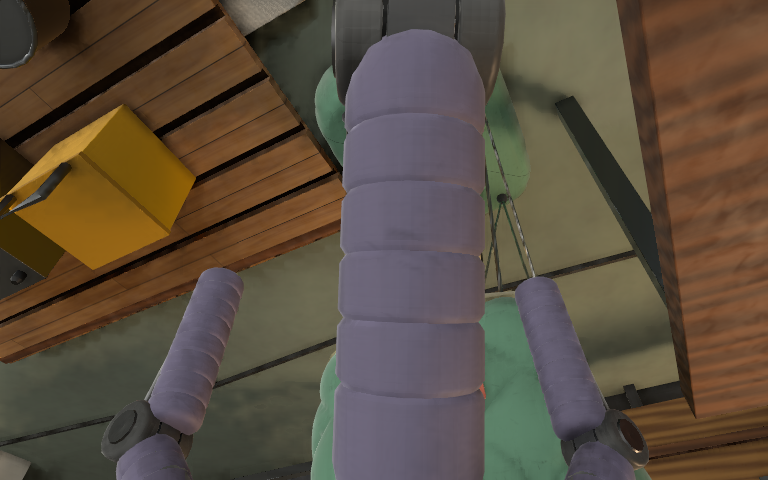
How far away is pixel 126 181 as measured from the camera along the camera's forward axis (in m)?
1.057

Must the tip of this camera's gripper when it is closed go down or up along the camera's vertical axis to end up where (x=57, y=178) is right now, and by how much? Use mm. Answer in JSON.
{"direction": "up", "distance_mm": 116}

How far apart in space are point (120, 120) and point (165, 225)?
268 mm

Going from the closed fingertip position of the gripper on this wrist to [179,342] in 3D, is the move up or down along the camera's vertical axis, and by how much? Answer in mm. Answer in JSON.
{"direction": "down", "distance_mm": 35}

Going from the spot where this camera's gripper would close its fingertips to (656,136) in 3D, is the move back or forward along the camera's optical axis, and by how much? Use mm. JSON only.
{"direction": "forward", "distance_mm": 247}

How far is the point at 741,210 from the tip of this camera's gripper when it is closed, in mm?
443

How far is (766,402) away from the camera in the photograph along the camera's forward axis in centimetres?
67.1

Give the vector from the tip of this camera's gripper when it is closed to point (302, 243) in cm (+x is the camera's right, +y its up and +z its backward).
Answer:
(-26.2, -1.9, -136.9)

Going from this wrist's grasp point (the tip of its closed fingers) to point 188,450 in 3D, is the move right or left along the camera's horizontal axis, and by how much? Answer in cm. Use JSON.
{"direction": "left", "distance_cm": 4.9}

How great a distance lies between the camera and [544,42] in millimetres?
1158

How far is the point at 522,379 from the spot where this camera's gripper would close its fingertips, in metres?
0.414

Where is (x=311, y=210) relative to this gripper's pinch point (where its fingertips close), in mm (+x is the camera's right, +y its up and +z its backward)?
(-213, 79, -1237)

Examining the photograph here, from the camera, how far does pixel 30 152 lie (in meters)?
1.232

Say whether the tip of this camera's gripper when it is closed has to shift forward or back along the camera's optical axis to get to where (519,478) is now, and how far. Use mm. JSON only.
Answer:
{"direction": "forward", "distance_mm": 304}

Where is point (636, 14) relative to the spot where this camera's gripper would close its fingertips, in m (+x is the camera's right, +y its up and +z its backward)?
(0.173, 0.147, -0.190)

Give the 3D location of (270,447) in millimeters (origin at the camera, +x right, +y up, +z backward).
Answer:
(-669, -1224, -2749)

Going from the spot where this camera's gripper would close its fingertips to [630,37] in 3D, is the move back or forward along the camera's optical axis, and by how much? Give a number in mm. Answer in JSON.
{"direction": "forward", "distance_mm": 219}

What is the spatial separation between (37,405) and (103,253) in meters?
1.844

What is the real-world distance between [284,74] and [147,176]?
426 millimetres

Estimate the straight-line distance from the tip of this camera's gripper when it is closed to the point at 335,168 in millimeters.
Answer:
1220
